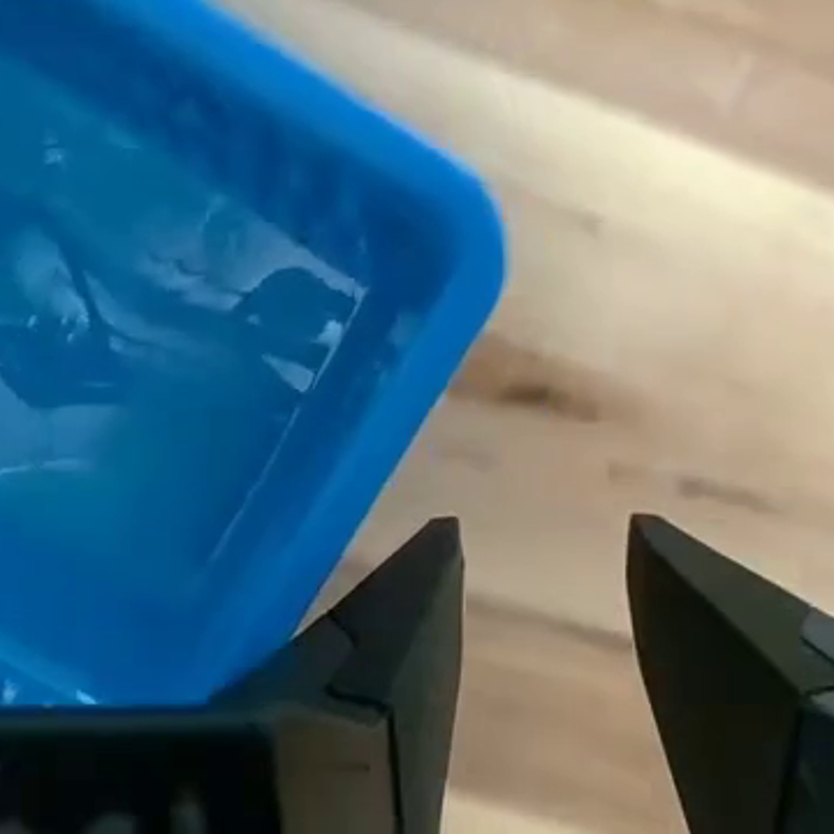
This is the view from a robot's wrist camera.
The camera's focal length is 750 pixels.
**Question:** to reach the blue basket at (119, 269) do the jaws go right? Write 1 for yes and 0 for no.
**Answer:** 0

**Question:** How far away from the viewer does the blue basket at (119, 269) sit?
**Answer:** About 13.7cm.

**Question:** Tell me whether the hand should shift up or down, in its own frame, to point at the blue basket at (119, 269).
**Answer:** Up.

